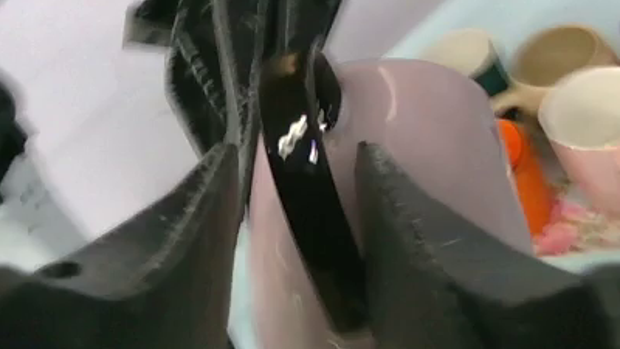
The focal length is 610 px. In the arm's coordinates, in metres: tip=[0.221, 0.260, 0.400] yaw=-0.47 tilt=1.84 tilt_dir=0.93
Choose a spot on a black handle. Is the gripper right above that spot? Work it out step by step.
Black handle: pixel (299, 84)
Where the gripper would land: (296, 156)
Offset right in the picture: about 0.007 m
Offset up in the picture: about 0.015 m
Picture right, in the arm's axes = (cos(yaw), sin(yaw)) = (cos(-0.47), sin(-0.47)) = (0.892, -0.453)
Picture up, in the arm's axes = (-sin(yaw), cos(yaw)) = (0.453, 0.892)
Move = offset right * picture right + offset up * picture up = 0.007 * (0.892, -0.453) + 0.015 * (0.453, 0.892) = (0.013, 0.010) m
Goal = tip + move = (0.221, 0.260) + (0.013, 0.010) = (0.234, 0.270) m
Distance to move = sqrt(0.013^2 + 0.010^2) = 0.016 m
Lined up (within 0.02 m)? 0.016 < 0.02, so yes
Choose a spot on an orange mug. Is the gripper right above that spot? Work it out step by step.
Orange mug: pixel (533, 191)
Where the gripper would land: (296, 156)
Offset right in the picture: about 0.034 m
Offset up in the picture: about 0.266 m (as if seen from straight overhead; perspective puts the point's pixel below the landing spot)
Picture right, in the arm's axes = (cos(yaw), sin(yaw)) = (cos(-0.47), sin(-0.47)) = (0.892, -0.453)
Picture up, in the arm's axes = (-sin(yaw), cos(yaw)) = (0.453, 0.892)
Move = offset right * picture right + offset up * picture up = 0.034 * (0.892, -0.453) + 0.266 * (0.453, 0.892) = (0.151, 0.222) m
Goal = tip + move = (0.221, 0.260) + (0.151, 0.222) = (0.372, 0.482) m
Distance to move = sqrt(0.151^2 + 0.222^2) = 0.268 m
Lined up (within 0.02 m)? 0.268 >= 0.02, so no
